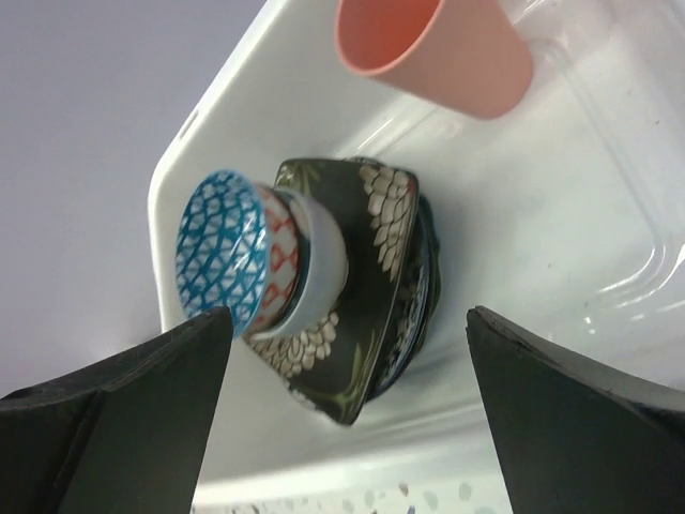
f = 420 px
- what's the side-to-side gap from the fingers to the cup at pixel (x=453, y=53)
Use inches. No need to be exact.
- 2 in to the right or so.
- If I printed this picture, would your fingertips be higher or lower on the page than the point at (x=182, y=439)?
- In the picture, the fingertips appear higher than the point at (x=182, y=439).
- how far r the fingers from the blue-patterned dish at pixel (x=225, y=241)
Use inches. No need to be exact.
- roughly 7 in
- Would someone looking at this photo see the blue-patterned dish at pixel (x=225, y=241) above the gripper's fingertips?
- Yes.
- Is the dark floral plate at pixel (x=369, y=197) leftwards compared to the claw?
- No.
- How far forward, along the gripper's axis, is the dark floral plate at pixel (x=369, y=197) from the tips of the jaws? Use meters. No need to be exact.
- 0.17 m.
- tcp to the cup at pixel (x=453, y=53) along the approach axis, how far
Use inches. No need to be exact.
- About 6 in, forward only.
